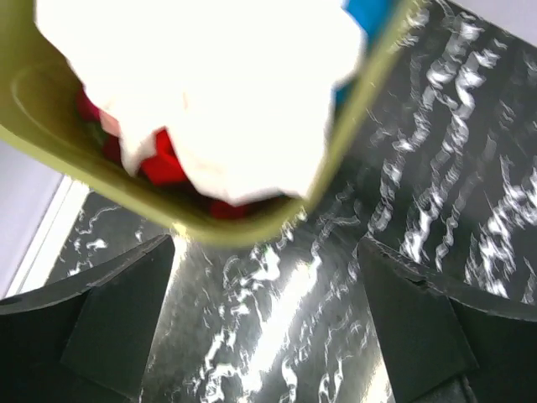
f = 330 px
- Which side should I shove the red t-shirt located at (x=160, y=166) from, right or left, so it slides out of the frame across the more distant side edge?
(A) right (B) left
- B
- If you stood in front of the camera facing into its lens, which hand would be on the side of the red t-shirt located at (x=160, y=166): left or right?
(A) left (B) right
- B
